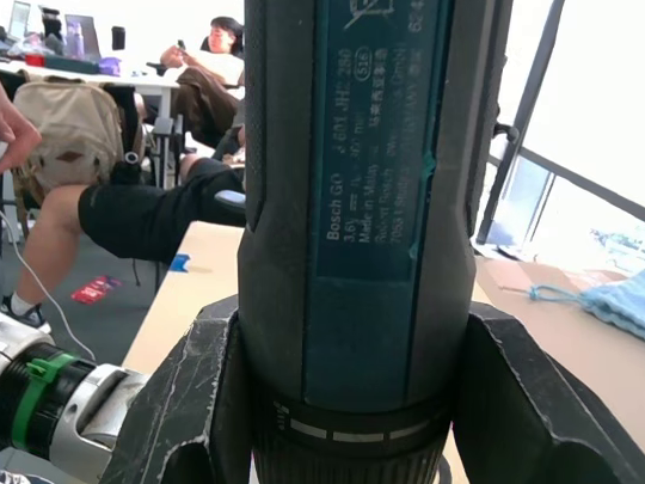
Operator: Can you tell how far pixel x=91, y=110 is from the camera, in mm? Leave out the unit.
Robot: 1218
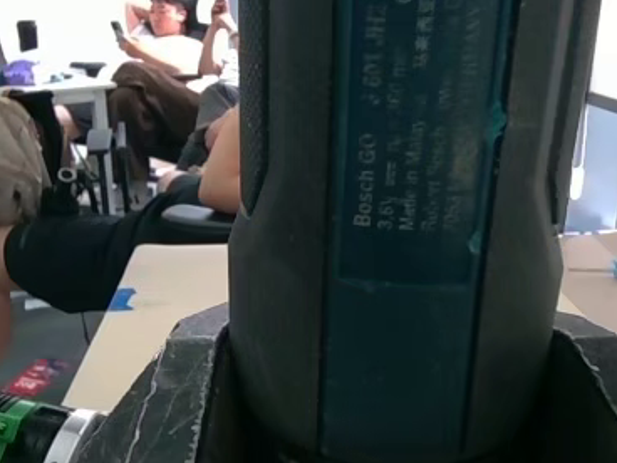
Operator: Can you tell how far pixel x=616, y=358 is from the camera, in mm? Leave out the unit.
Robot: 69
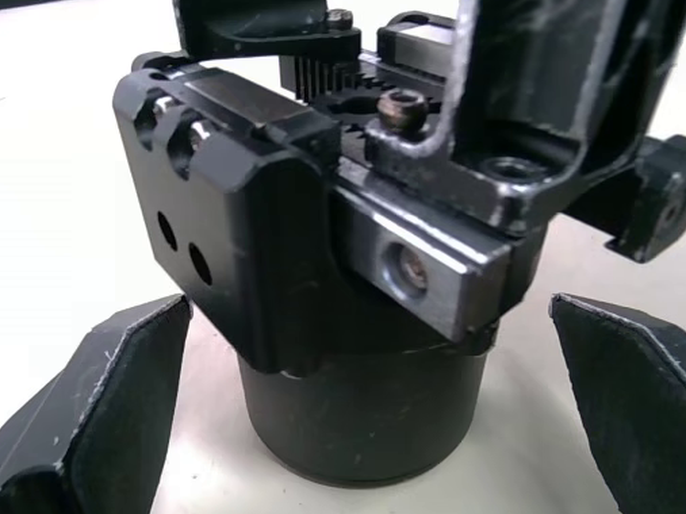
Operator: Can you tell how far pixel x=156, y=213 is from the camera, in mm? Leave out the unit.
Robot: 70
